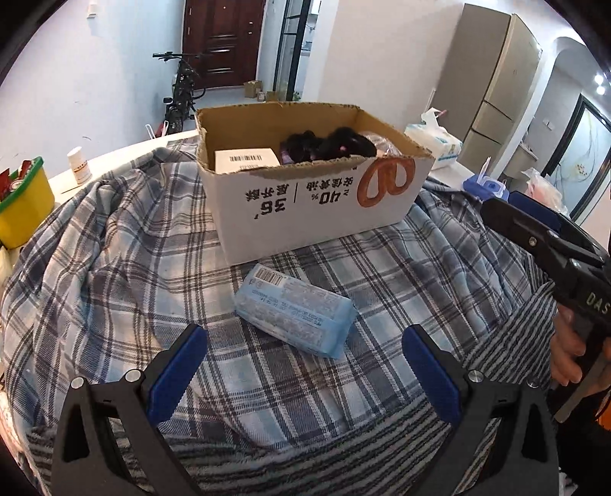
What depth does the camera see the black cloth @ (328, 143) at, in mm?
about 191 mm
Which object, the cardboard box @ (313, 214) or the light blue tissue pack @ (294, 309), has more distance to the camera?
the cardboard box
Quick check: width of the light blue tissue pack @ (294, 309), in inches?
about 1.7 in
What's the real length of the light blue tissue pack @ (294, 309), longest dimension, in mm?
about 82 mm
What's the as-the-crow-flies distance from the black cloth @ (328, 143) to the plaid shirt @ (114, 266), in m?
about 0.218 m
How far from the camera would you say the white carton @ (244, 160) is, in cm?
about 16.8 cm
